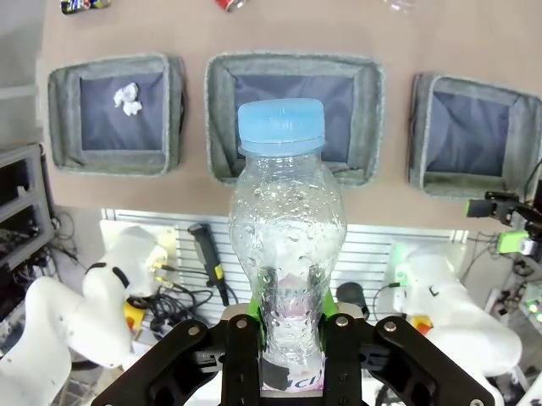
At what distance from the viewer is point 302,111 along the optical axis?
0.317 feet

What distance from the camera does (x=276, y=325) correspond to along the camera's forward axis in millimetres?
110

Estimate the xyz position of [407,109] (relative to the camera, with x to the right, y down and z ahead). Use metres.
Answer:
(0.251, -0.186, 0.523)

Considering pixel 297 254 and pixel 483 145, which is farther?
pixel 483 145

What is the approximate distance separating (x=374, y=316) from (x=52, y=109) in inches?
39.76

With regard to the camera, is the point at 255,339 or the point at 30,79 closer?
the point at 255,339

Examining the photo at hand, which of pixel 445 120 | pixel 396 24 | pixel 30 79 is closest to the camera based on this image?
pixel 396 24

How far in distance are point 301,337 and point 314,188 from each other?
59 millimetres

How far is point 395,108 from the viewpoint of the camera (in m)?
0.52

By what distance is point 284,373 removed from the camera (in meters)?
0.12

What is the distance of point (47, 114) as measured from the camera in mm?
481

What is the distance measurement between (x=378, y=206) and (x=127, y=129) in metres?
0.54

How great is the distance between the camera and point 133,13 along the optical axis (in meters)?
0.48

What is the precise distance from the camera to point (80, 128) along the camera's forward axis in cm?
56.5

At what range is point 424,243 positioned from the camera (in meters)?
0.78

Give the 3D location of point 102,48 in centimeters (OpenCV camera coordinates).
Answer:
(-35.6, -33.1, 50.5)

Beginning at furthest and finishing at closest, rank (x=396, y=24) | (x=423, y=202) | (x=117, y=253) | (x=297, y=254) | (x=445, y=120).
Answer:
1. (x=117, y=253)
2. (x=423, y=202)
3. (x=445, y=120)
4. (x=396, y=24)
5. (x=297, y=254)

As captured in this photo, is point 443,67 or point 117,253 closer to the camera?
point 443,67

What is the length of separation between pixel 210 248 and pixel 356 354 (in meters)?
0.73

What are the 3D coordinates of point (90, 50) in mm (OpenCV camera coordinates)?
(-391, -335, 506)

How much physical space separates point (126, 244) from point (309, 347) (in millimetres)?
754

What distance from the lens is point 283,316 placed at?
107mm

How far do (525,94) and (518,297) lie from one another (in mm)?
2033
